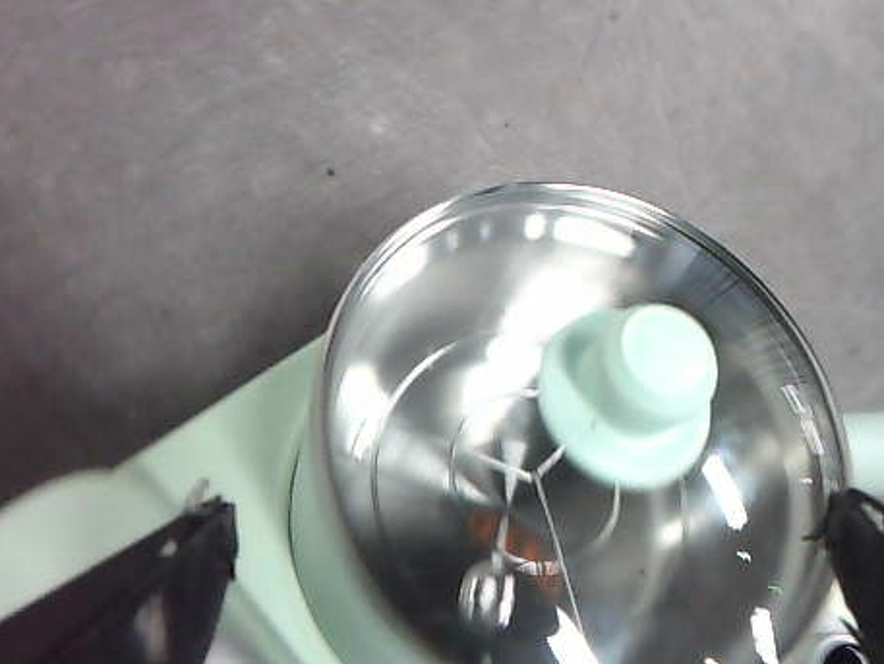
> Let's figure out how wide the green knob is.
Approximately 1.7 inches.
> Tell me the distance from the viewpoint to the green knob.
Approximately 8.3 inches.
